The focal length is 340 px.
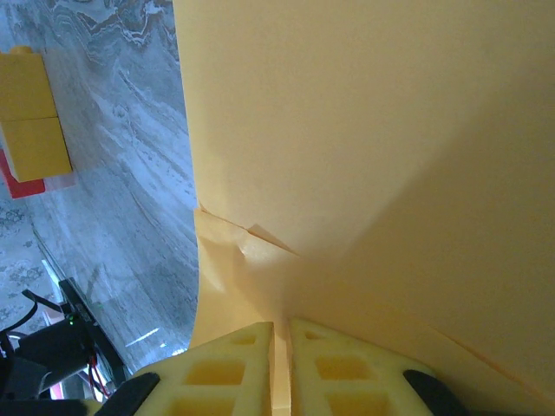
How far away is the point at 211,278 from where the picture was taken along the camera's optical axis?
11.7 cm

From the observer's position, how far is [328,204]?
72 millimetres

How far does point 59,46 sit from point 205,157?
0.140 metres

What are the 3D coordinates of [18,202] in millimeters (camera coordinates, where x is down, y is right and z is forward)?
(-10, -442, 569)

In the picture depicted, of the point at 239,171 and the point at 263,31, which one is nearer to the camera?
the point at 263,31

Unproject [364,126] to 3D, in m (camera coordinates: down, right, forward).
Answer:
(-0.015, 0.015, 0.060)

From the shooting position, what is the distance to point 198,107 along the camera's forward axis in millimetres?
98

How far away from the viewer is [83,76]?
164 millimetres

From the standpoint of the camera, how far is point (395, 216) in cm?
6.1

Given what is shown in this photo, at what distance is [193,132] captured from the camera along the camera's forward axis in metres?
0.103

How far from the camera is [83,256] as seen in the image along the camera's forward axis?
1.005 ft

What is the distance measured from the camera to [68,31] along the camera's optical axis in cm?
16.1

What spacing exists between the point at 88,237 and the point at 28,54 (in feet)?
0.430

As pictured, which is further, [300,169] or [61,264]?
[61,264]

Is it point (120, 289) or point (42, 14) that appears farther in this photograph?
point (120, 289)

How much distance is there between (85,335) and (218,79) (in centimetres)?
39.4

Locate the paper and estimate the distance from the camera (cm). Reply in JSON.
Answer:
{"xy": [364, 156], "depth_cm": 6.2}

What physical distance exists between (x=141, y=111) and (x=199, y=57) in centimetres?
4.7
